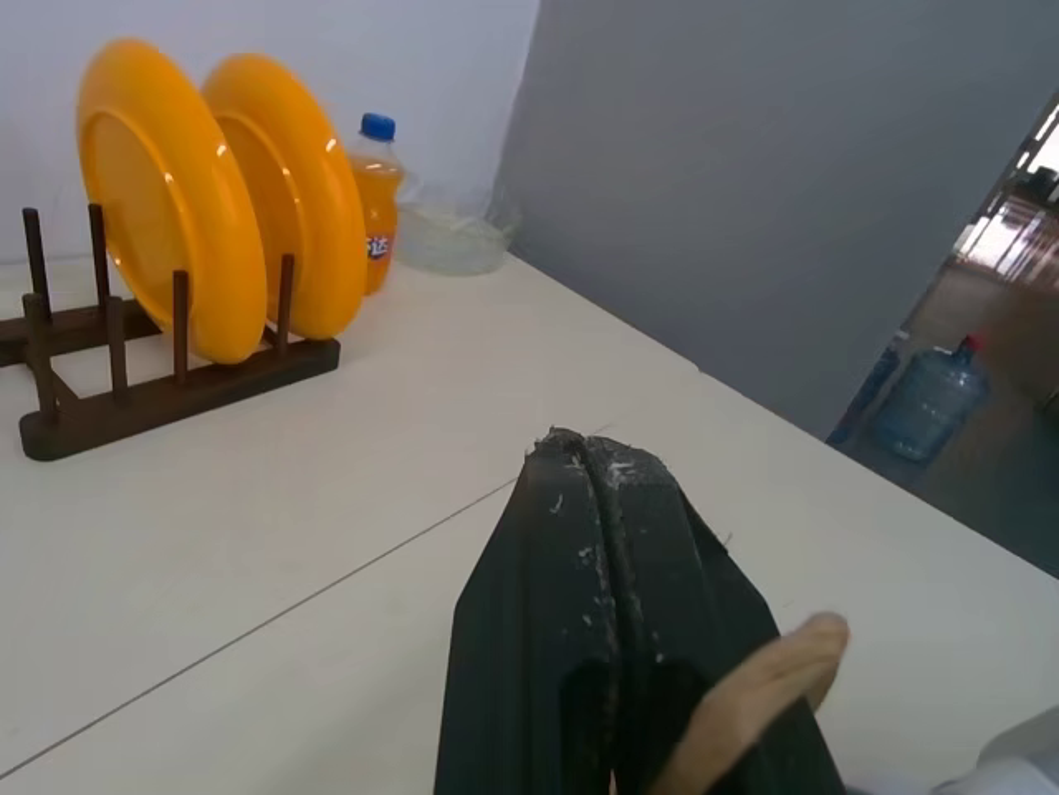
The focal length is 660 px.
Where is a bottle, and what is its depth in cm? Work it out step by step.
Location: (376, 166)
Edge pixels: (370, 113), (389, 262)
Size in pixels = sqrt((389 - 370)^2 + (262 - 113)^2) = 150 px
True size: about 12.6 cm
Depth = focal length * true size / size in pixels = 660 * 12.6 / 150 = 55.4 cm
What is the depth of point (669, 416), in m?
0.571
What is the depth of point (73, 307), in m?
0.450
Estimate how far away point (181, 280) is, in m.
0.357
